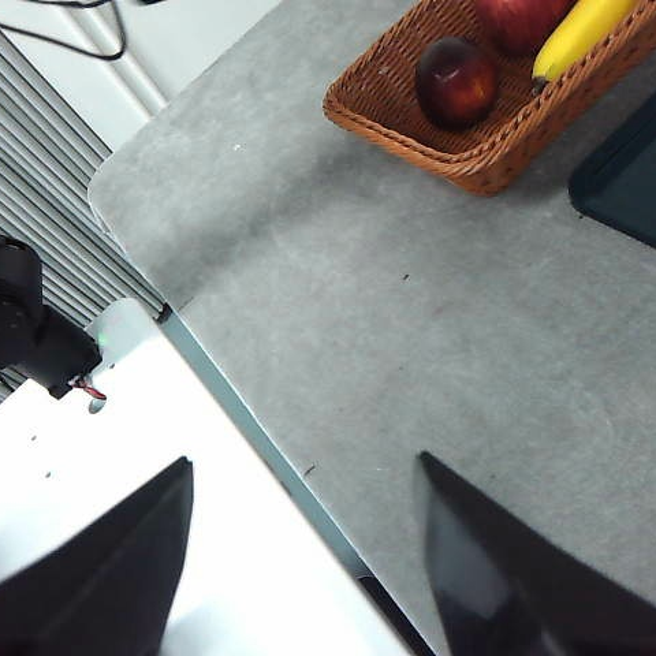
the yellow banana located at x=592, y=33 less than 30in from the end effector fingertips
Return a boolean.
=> True
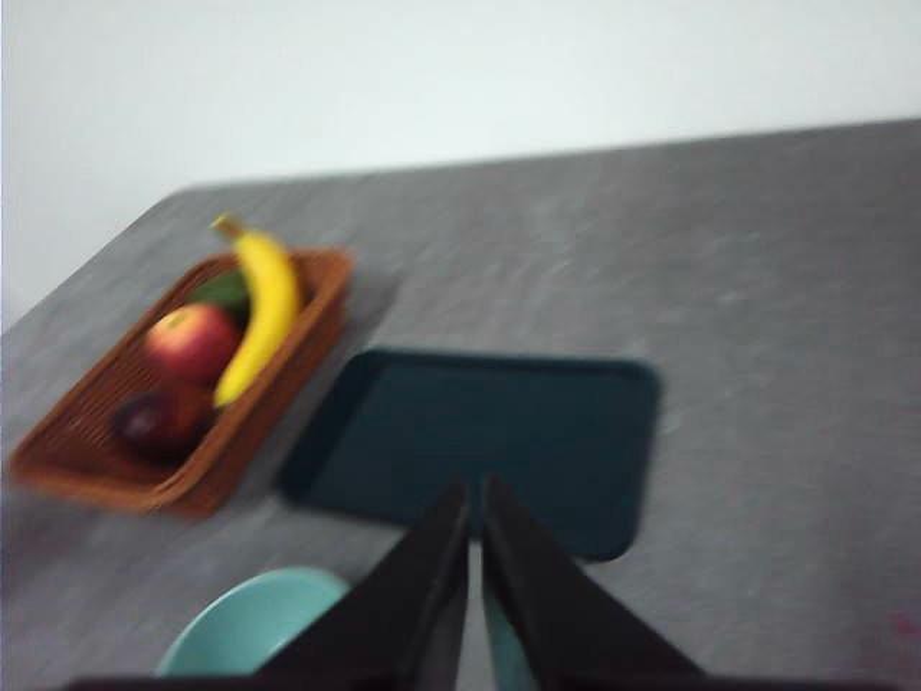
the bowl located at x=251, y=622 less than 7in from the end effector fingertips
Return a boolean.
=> False
